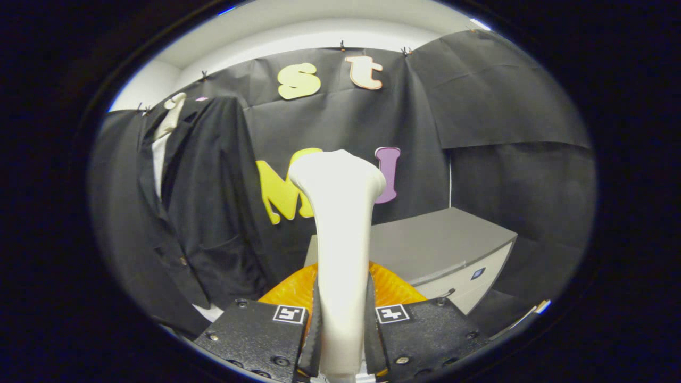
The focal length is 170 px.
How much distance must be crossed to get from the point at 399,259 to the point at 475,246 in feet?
0.60

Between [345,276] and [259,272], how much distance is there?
289 millimetres

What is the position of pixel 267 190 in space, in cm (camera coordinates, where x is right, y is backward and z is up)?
(-30.6, -62.4, 1.5)

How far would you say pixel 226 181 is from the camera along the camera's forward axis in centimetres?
27.7

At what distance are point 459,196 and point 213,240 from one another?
0.96m

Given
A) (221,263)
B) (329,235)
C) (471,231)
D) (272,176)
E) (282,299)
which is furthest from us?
(272,176)

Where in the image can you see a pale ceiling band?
(298, 32)

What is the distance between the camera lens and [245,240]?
0.29 meters

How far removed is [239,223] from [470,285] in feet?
1.77

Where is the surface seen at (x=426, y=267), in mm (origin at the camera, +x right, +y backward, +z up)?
(151, -266, -158)

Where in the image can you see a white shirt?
(158, 159)

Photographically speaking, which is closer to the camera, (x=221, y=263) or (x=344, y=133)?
(x=221, y=263)

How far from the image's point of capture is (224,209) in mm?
265

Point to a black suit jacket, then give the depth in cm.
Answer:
(207, 213), 24.2 cm

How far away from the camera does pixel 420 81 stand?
656 millimetres

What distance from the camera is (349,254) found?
0.11 m

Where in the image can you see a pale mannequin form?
[173,114]

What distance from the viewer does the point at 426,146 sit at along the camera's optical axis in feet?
2.41

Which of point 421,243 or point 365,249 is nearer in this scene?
point 365,249

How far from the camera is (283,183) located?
64.0cm

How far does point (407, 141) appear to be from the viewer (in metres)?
0.75
